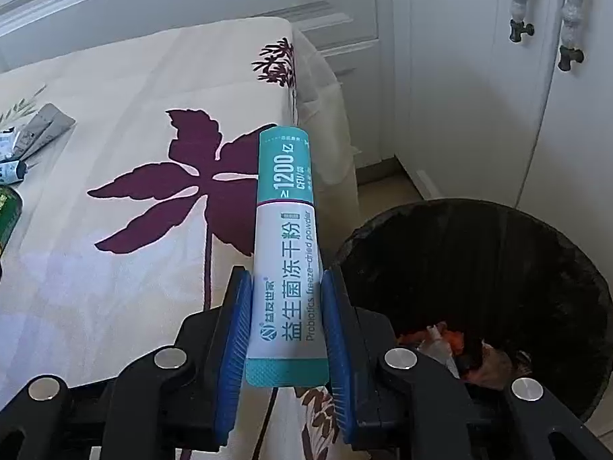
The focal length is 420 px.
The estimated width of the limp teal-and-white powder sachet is 2.1 cm.
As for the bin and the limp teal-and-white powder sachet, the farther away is the bin.
